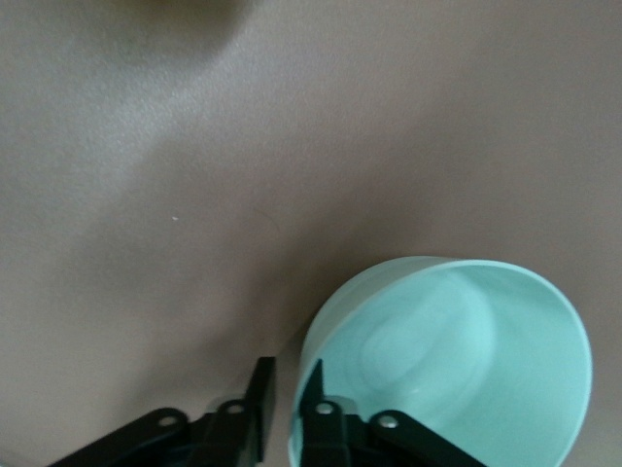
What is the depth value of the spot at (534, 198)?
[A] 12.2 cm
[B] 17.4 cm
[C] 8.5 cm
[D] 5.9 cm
B
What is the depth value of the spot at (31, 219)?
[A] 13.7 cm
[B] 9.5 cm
A
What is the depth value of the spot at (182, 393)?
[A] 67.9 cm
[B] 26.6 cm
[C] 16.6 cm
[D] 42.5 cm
C
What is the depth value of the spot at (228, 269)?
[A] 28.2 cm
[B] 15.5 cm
B
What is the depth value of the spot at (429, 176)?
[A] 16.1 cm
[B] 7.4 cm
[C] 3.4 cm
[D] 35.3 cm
A
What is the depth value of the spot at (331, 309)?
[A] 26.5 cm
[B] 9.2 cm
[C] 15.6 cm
C
